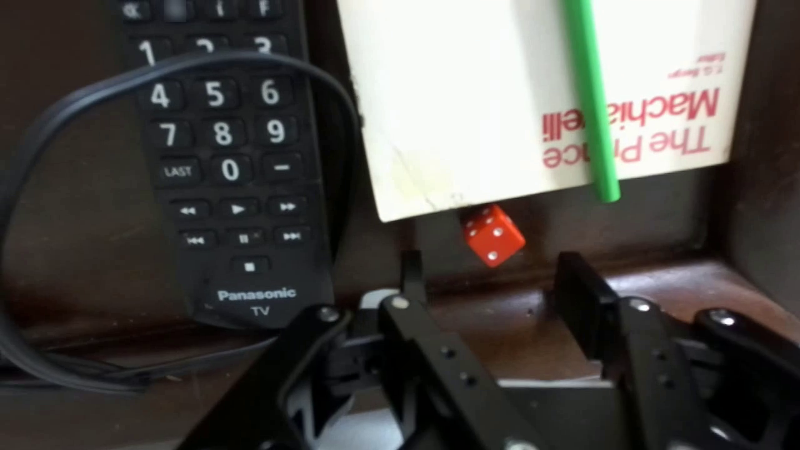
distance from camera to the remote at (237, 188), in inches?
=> 5.4 in
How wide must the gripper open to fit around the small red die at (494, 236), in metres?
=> 0.018 m
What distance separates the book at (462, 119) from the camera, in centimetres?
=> 15.2 cm
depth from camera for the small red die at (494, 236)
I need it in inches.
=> 6.4 in
